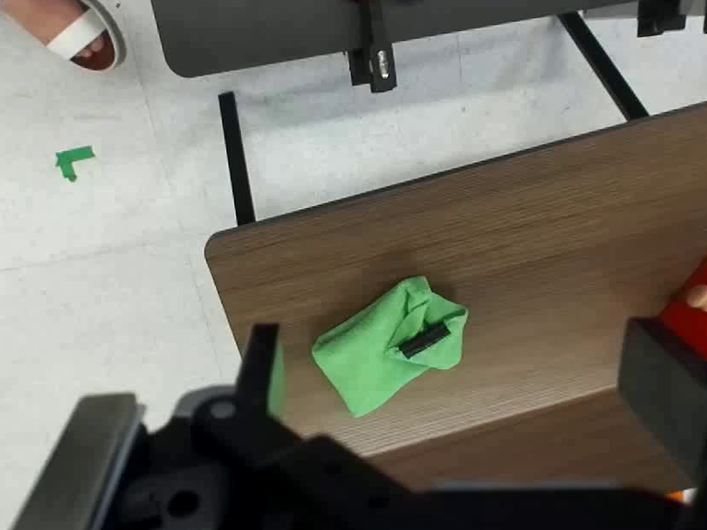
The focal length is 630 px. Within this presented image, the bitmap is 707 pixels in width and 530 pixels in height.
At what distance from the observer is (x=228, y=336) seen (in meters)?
1.464

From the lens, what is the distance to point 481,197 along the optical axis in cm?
60.5

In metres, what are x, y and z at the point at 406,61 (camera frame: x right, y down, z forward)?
(0.105, -0.407, 1.264)

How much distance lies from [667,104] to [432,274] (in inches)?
39.88

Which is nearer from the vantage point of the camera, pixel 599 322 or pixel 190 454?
pixel 190 454

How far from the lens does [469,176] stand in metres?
0.597

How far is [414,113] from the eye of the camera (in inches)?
51.39

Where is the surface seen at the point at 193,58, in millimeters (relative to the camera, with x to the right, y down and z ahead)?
(-137, -176, 541)

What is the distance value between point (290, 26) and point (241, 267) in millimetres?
225

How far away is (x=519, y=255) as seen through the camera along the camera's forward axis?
630 mm

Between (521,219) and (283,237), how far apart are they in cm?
23.2

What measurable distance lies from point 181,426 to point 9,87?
1297 mm

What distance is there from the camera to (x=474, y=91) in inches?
51.09

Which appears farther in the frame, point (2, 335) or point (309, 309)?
point (2, 335)

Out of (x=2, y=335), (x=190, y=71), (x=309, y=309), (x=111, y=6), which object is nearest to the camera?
(x=190, y=71)

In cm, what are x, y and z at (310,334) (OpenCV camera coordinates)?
(-4.5, 7.1, 64.4)

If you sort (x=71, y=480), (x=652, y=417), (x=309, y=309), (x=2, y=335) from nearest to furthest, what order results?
1. (x=71, y=480)
2. (x=652, y=417)
3. (x=309, y=309)
4. (x=2, y=335)

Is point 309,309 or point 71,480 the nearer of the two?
point 71,480

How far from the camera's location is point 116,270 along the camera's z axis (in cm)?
136.3

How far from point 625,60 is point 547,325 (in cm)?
89.8

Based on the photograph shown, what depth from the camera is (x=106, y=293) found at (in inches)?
54.42

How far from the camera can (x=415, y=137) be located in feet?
4.344

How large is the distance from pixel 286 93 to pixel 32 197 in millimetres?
557
